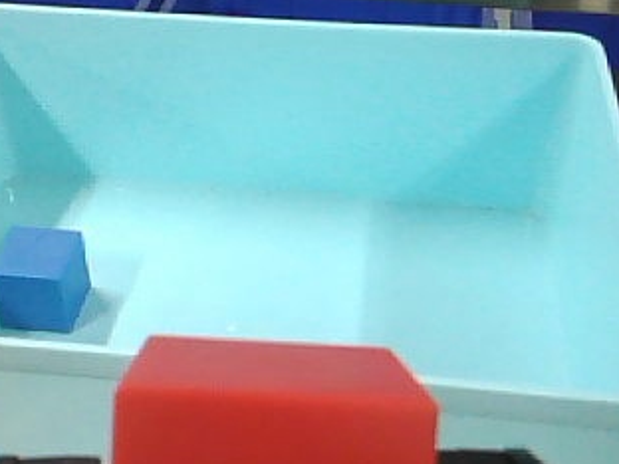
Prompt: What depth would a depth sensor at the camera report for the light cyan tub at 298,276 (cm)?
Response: around 48.3cm

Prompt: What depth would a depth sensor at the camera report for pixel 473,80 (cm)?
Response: around 49.2cm

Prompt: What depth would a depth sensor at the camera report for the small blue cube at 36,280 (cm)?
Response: around 42.7cm

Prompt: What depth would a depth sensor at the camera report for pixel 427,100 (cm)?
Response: around 49.9cm

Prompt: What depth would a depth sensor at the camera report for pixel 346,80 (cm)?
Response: around 49.6cm

